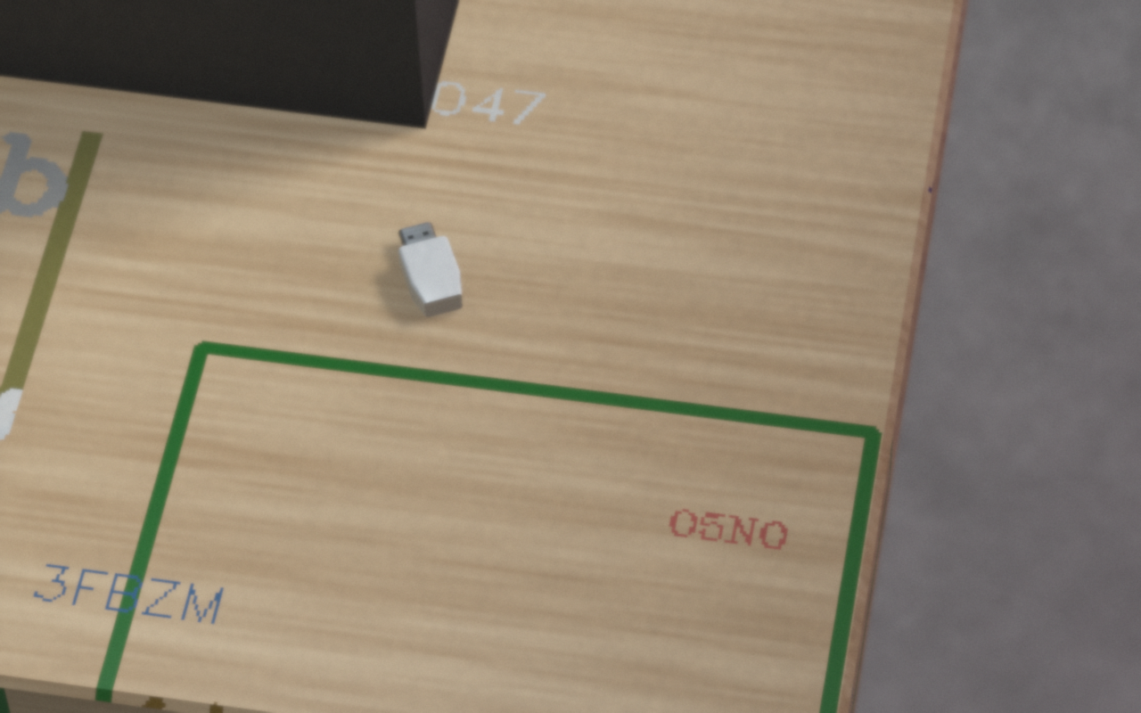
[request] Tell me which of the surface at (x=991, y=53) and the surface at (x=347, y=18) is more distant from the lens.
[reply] surface at (x=991, y=53)
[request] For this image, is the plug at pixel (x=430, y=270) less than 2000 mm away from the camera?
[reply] Yes
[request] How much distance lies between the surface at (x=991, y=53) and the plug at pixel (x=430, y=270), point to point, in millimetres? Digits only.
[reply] 1110
